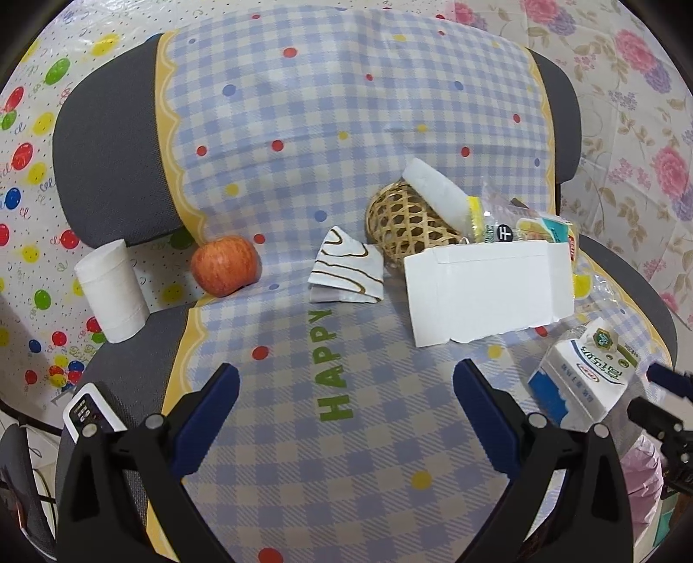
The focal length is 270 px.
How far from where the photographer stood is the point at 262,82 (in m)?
0.206

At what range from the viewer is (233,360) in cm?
21.5

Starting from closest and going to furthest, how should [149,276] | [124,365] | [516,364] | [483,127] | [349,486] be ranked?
[349,486]
[516,364]
[124,365]
[483,127]
[149,276]

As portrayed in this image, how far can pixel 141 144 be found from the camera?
197mm

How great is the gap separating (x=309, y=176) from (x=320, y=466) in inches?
10.76

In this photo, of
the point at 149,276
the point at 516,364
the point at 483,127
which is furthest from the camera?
the point at 149,276

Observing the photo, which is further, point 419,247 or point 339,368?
point 419,247

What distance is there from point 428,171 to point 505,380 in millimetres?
221

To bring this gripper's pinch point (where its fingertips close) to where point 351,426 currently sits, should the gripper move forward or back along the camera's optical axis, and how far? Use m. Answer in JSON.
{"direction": "forward", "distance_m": 0.031}

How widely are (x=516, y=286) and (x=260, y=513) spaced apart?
0.254 m

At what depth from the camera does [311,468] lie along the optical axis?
0.465 feet

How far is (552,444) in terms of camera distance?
49 mm

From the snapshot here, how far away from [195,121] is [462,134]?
1.081 feet

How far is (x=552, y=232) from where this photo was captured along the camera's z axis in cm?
19.7

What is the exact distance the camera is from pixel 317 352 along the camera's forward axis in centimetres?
21.3

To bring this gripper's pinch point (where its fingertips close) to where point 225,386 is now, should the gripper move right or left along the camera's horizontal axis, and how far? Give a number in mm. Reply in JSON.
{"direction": "left", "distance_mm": 47}

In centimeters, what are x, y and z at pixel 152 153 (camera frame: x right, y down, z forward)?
(-21.2, -15.3, 20.6)

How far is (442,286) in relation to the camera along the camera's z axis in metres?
0.193

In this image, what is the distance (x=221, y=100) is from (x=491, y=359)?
35.6cm

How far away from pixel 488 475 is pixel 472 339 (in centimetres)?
11.2

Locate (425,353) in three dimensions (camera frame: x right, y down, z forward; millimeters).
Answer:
(60, 46, 194)

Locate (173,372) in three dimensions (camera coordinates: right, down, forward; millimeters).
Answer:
(-162, 75, 206)

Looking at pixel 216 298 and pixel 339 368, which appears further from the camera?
pixel 216 298

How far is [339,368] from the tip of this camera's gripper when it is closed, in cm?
7.1

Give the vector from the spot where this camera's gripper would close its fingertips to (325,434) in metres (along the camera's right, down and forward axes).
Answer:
(-0.013, 0.059, 0.029)

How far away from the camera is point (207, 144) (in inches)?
8.81

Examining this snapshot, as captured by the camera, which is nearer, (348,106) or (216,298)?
(348,106)
